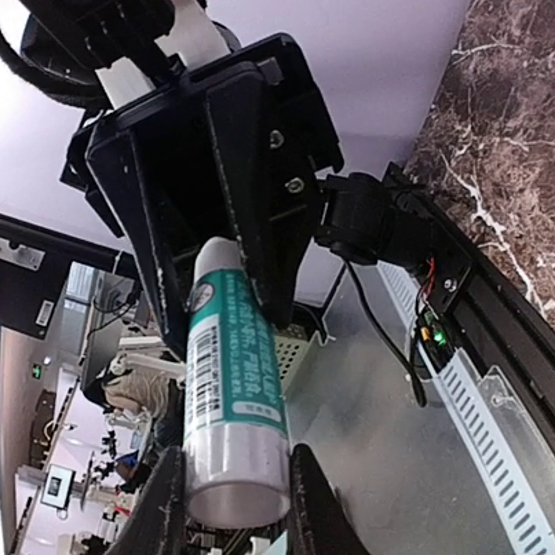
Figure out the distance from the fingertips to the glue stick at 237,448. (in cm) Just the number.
1.3
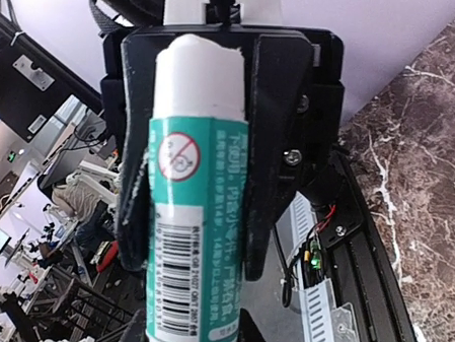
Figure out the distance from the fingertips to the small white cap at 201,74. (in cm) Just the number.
7.1
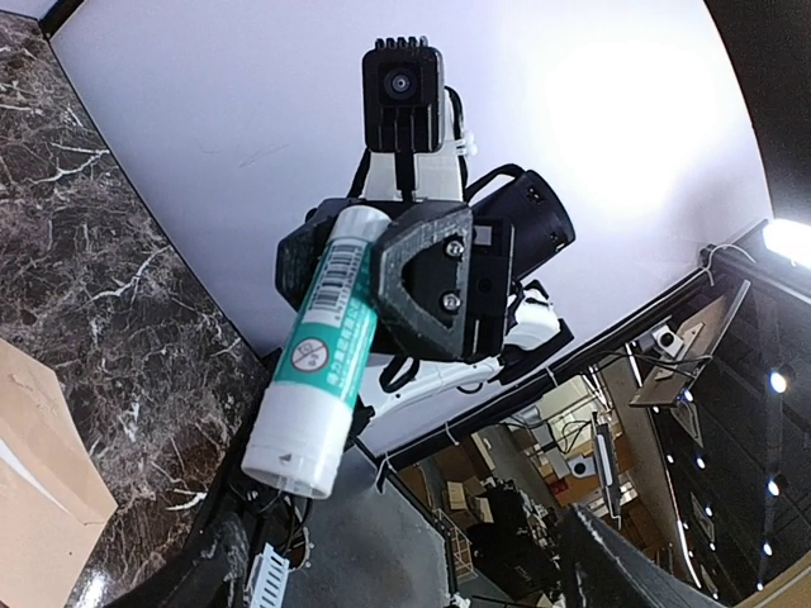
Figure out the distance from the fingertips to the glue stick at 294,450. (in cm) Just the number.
3.6
